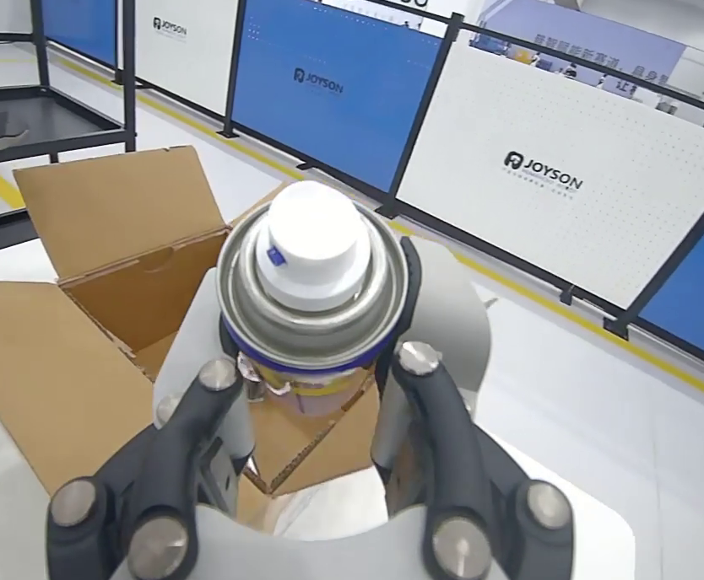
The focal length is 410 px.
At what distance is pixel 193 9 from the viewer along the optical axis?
2636 millimetres

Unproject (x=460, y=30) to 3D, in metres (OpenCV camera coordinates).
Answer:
(0.575, -1.350, 2.047)

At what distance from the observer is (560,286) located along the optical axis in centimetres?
240.9

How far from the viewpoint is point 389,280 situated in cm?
9.4

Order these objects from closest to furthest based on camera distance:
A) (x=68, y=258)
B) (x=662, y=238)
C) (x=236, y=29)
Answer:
(x=68, y=258) → (x=662, y=238) → (x=236, y=29)

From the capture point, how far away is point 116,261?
0.44 m

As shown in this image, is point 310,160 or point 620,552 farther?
point 310,160

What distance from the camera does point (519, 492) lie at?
0.07 meters

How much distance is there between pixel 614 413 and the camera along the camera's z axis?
5.662 ft

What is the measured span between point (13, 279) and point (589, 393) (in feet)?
6.49

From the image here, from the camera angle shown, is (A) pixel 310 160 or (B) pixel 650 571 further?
(A) pixel 310 160

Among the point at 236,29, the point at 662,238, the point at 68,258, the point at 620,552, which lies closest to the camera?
the point at 68,258

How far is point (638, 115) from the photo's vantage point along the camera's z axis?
1866mm

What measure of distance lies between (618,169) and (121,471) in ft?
8.00

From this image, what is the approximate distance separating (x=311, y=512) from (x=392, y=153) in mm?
2290

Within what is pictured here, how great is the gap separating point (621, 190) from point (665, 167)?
8.27 inches

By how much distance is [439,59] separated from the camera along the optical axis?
6.996ft

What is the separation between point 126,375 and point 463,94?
89.78 inches

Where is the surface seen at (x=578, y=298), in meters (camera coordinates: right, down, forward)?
(1.315, 0.071, 2.437)

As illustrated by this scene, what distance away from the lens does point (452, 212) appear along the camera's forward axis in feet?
8.17

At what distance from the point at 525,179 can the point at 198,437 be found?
2.43 metres

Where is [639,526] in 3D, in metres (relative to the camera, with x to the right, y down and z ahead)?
(0.900, 0.749, 1.339)

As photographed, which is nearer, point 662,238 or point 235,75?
point 662,238
